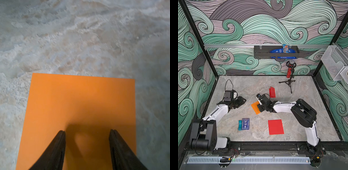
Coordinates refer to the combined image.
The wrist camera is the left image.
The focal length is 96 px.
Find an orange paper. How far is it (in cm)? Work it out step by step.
Pixel: (79, 95)
Edges: (24, 121), (135, 121)
Apparent size = 135 − 24 = 111 px
Physical size ≈ 11.9 cm
Distance from the camera = focal length × physical size ÷ apparent size = 96 × 11.9 ÷ 111 = 10.3 cm
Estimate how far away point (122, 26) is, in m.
0.12
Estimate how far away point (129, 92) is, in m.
0.11
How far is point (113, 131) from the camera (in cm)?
9.1
